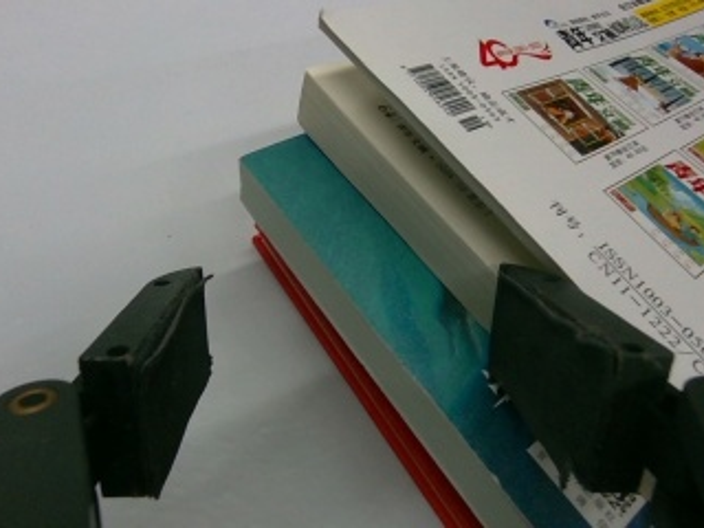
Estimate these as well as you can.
[request] Estimate the camera's range to point column 119, row 205. I need it in mm. Format: JSON
[reply] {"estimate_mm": 171}
[request] Say the depth of point column 234, row 377. I need it in mm. Format: JSON
[reply] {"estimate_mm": 142}
[request] depth from camera for point column 412, row 159
I need it in mm. Format: JSON
[reply] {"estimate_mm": 109}
[request] Of the two, point column 51, row 309 and point column 348, row 311, which is closest to the camera? Format: JSON
[reply] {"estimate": "point column 348, row 311"}
[request] What's the camera's distance to point column 498, row 181? I need it in mm. Format: JSON
[reply] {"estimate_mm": 95}
[request] Tell me the distance between the camera and point column 652, row 313. I need it in mm. Format: JSON
[reply] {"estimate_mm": 90}
[request] How distant is point column 348, row 311 from point column 234, row 377? I need it in mm. Format: JSON
[reply] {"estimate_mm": 50}
[request] Taking depth into account, what's the distance between point column 51, row 309 and point column 412, row 159? I need it in mm. Format: JSON
[reply] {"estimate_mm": 120}
